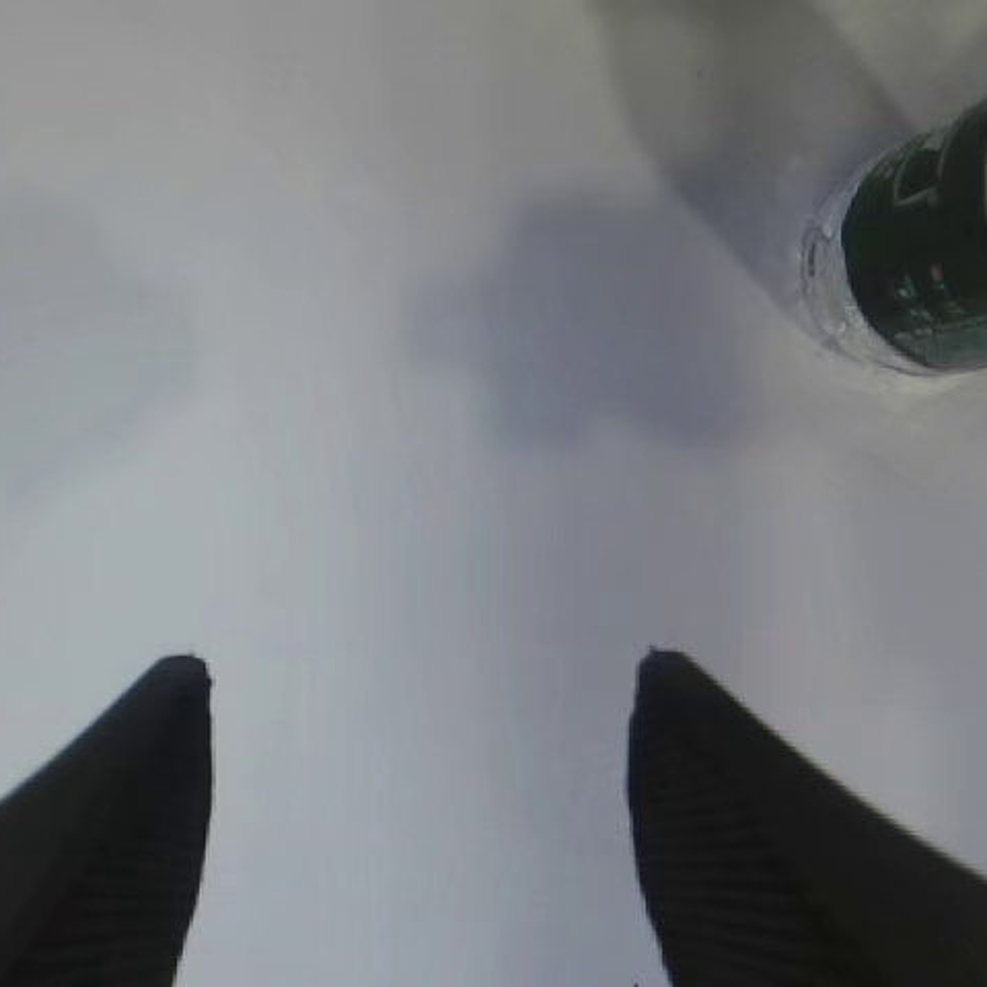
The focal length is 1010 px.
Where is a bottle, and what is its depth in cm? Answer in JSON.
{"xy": [948, 247], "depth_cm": 20.7}
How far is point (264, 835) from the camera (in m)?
0.260
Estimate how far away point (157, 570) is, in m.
0.258
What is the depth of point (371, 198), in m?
0.262
